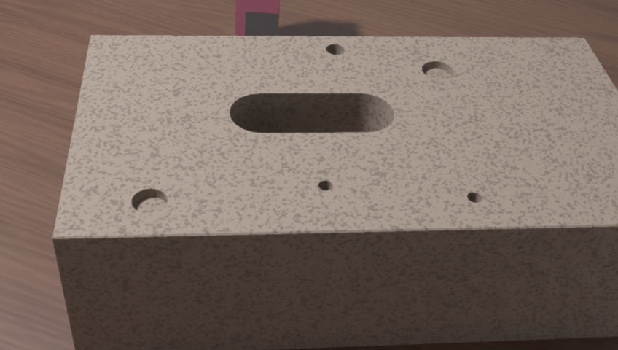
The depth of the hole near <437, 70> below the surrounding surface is 3 millimeters.
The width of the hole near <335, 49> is 7 millimeters.
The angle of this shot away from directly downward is 48 deg.
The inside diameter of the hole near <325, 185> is 5 millimeters.
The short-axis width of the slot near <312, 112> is 23 millimeters.
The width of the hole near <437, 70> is 12 millimeters.
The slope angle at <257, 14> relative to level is 90 deg.
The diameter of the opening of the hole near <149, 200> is 11 millimeters.
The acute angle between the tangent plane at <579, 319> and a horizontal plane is 90 deg.
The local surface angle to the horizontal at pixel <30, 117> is 0 deg.
